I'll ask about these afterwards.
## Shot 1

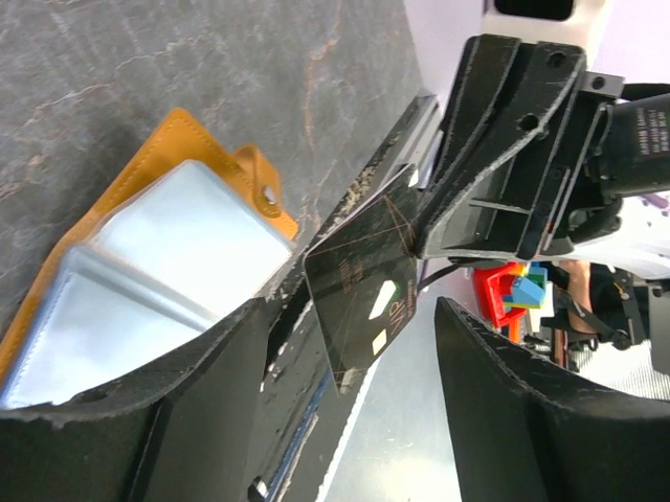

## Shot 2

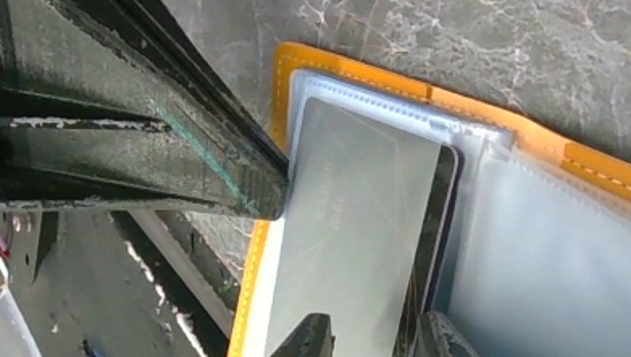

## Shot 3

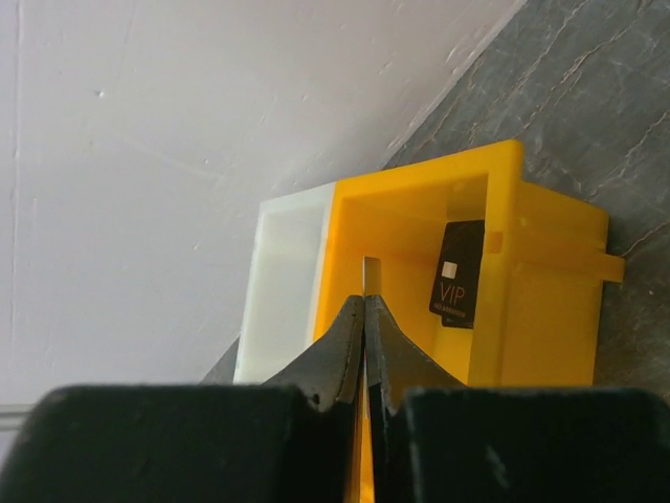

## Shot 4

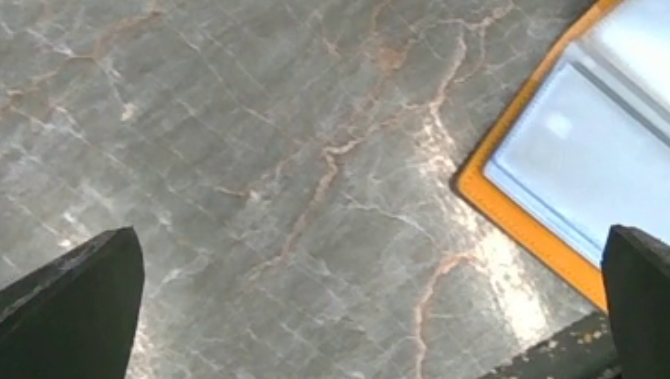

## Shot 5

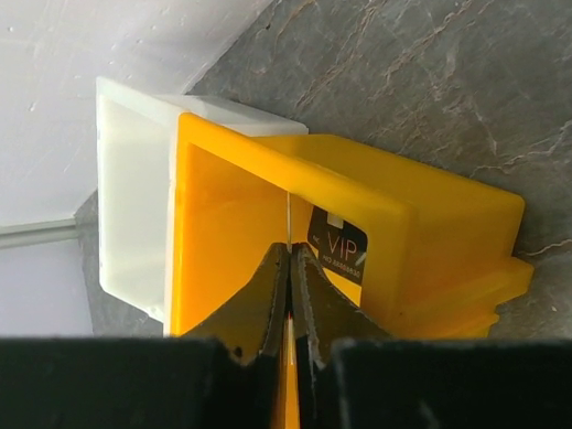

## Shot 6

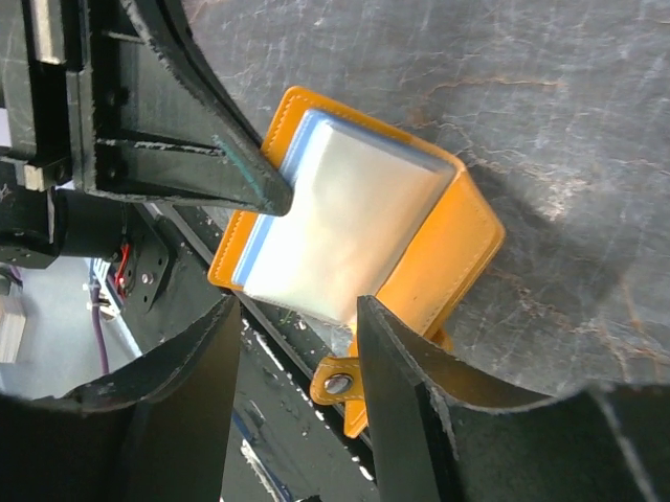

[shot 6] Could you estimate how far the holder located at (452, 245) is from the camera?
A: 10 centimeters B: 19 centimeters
B
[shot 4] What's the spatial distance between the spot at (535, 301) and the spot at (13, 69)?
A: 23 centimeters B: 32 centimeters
A
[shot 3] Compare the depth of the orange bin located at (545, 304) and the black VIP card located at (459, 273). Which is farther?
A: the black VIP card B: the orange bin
A
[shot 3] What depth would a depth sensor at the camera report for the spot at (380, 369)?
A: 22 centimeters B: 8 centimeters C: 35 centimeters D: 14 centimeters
B
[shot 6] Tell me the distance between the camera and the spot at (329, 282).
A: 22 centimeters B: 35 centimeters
A
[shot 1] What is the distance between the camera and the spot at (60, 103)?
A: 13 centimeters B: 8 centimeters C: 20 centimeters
C
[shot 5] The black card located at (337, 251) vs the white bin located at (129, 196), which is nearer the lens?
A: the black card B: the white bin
A
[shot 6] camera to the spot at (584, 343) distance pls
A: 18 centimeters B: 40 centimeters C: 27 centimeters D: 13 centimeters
A
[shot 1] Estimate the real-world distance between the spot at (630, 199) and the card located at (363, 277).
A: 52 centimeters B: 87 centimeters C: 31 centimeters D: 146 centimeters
C
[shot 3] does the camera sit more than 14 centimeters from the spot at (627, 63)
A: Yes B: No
A
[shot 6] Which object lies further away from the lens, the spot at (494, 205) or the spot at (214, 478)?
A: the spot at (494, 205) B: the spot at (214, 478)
A
